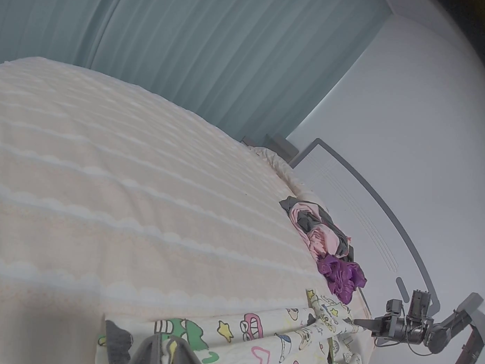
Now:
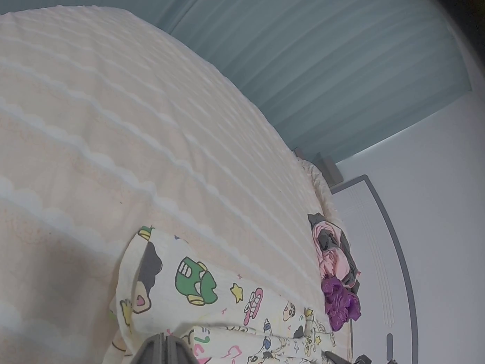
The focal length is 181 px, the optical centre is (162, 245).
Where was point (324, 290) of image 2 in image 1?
[323, 271]
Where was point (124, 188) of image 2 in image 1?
[59, 297]
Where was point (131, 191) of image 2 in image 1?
[69, 297]
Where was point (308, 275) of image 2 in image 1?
[302, 269]
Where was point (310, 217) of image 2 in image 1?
[282, 203]
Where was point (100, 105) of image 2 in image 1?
[10, 189]
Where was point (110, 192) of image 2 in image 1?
[43, 311]
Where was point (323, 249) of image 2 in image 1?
[307, 231]
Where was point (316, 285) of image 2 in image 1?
[313, 273]
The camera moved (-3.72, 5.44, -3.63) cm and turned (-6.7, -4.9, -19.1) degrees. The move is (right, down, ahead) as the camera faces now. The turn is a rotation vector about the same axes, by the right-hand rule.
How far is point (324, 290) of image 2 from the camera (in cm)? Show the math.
Match in image 1: (323, 271)
Lens distortion: too large to triangulate
Depth: about 47.5 cm
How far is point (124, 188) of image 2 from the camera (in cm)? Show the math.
Match in image 1: (59, 297)
Lens distortion: too large to triangulate
Depth: about 17.0 cm
